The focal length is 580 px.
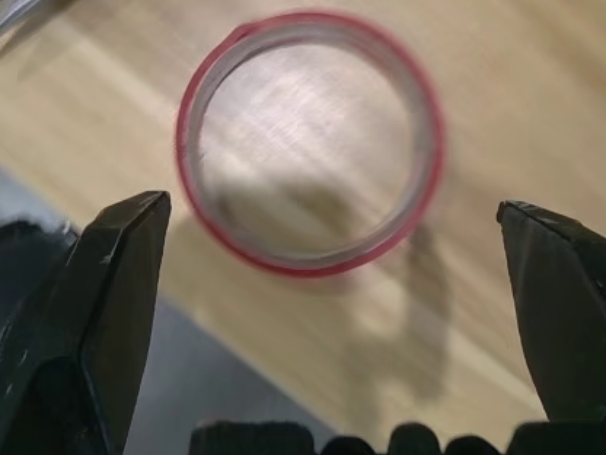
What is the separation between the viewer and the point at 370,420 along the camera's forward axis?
0.679 feet

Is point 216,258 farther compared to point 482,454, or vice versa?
point 216,258

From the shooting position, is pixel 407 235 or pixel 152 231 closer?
pixel 152 231

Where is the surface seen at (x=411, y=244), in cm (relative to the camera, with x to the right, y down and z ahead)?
(3.7, 0.5, 20.1)

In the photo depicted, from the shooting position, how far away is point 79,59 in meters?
0.192

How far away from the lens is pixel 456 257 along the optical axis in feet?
0.664

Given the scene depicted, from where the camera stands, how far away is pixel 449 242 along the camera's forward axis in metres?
0.202

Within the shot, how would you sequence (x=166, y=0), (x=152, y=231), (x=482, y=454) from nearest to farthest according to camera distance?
(x=482, y=454) → (x=152, y=231) → (x=166, y=0)

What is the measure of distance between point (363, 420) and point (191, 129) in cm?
11.7

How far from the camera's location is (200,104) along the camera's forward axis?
19.5 centimetres

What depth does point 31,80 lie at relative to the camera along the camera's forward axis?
19.2 cm

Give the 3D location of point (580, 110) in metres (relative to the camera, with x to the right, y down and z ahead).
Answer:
(0.096, -0.041, 0.199)

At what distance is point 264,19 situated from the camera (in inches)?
7.60

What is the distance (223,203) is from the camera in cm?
19.9

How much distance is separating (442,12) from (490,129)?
0.142 ft

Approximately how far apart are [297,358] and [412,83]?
0.335 feet

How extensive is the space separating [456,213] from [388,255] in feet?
0.091

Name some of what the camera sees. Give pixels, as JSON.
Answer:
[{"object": "ring", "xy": [309, 142]}]
